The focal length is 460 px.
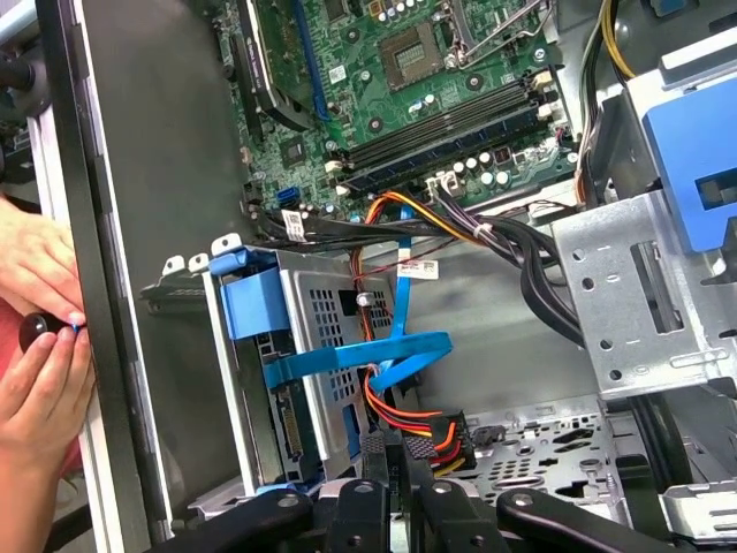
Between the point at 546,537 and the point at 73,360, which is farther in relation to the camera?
the point at 73,360

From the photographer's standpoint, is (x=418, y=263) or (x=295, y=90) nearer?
(x=418, y=263)

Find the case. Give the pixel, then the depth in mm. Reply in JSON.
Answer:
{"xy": [128, 230], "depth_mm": 239}

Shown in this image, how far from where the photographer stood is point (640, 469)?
0.449ft

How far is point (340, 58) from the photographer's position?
35.3 centimetres

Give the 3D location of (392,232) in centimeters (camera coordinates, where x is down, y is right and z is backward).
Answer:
(-3.1, 1.5, -27.4)

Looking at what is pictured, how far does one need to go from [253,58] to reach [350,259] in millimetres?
150

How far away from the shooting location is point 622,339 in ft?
0.475

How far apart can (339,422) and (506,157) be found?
19.7cm

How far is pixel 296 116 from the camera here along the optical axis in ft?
1.052

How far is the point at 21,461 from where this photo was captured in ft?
1.446

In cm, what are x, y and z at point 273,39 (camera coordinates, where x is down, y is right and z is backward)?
(-16.6, -6.4, -30.9)

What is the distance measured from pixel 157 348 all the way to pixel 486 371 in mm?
215

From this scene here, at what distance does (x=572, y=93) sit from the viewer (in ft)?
0.953

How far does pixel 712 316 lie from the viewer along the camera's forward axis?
0.136 meters

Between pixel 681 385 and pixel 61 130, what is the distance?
0.979 ft

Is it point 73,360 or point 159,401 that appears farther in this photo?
point 73,360

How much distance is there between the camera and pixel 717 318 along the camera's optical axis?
5.32 inches
